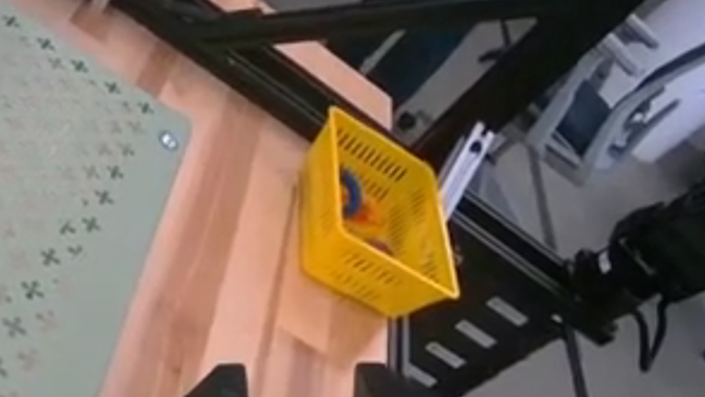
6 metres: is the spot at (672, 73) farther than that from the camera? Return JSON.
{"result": false}
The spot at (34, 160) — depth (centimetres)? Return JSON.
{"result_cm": 26.6}
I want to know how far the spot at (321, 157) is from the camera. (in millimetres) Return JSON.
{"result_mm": 622}
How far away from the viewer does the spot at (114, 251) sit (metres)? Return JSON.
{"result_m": 0.264}
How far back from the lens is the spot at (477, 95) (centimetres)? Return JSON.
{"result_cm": 68.5}
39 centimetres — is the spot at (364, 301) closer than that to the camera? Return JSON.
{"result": false}
